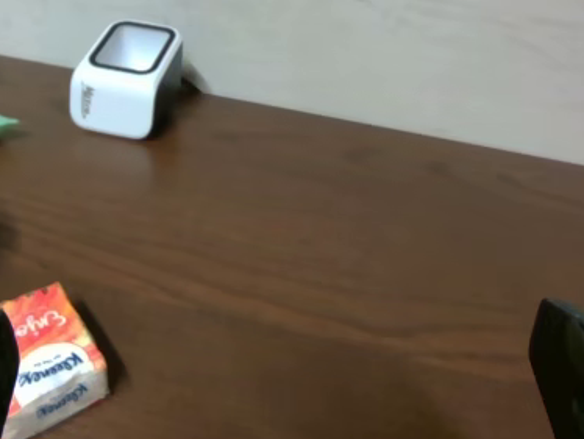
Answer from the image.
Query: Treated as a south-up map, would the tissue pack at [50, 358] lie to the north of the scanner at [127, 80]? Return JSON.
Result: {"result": "yes"}
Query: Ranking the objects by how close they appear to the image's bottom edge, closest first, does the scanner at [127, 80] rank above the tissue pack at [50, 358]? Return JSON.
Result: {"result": "no"}
